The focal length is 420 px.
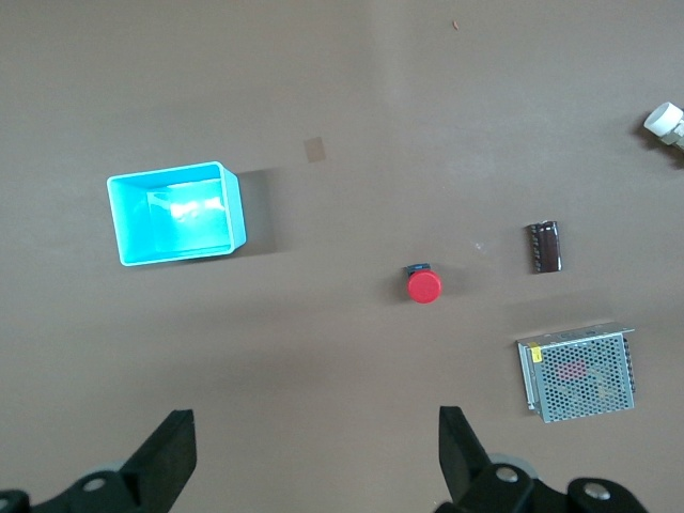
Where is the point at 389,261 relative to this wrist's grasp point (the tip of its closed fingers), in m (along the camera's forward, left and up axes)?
(0.381, -0.068, 0.062)

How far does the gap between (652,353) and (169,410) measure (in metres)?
0.660

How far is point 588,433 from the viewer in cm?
54.8

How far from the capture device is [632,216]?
1.689ft

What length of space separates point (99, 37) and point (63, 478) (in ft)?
2.083

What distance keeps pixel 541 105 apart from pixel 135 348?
0.634 metres

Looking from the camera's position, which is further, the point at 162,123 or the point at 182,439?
the point at 162,123

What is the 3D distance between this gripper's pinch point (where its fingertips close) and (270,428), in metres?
0.463

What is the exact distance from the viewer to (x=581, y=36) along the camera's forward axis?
1.633ft

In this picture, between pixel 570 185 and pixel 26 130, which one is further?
pixel 26 130

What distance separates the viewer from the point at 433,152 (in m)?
0.526

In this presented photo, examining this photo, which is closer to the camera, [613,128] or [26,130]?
[613,128]

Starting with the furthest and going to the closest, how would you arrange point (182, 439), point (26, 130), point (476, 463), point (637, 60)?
1. point (26, 130)
2. point (637, 60)
3. point (182, 439)
4. point (476, 463)

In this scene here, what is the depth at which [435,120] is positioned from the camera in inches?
20.55

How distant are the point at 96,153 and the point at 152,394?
347 mm

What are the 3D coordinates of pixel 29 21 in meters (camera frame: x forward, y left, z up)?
(0.550, 0.421, 0.319)

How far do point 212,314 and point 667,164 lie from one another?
2.020ft

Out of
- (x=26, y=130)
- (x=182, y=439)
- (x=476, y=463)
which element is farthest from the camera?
(x=26, y=130)

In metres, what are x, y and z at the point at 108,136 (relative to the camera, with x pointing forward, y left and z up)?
(0.558, 0.322, 0.170)

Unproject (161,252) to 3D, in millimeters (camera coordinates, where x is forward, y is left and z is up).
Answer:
(557, 248, 11)

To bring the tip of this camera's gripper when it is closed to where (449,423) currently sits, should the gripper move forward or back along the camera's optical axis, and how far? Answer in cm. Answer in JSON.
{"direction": "back", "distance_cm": 2.9}

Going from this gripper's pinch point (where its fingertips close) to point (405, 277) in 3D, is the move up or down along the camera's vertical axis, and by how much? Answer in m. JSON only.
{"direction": "up", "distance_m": 0.041}

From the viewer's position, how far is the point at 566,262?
1.729ft

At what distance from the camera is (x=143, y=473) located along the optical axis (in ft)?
0.374

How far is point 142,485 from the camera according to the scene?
0.372 feet

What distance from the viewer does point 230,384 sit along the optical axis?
1.906ft

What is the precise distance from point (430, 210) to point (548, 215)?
0.149 m
